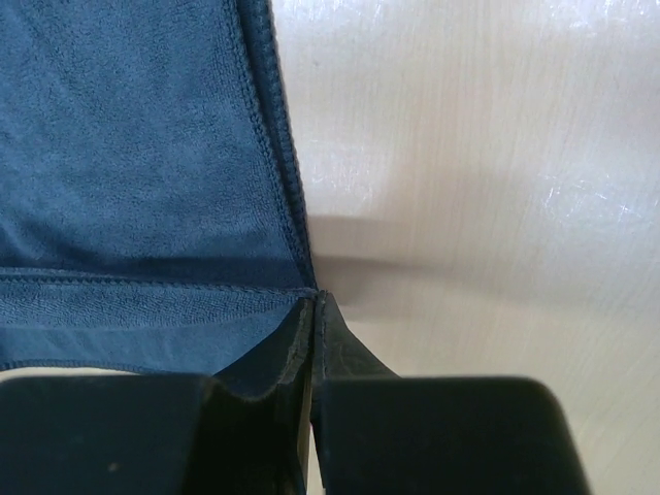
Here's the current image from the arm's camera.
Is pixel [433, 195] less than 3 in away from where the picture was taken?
No.

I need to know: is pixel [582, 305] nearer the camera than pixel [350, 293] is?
Yes.

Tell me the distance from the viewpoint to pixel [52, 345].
~10.3 in.

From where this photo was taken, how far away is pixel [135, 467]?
~1.2 in.

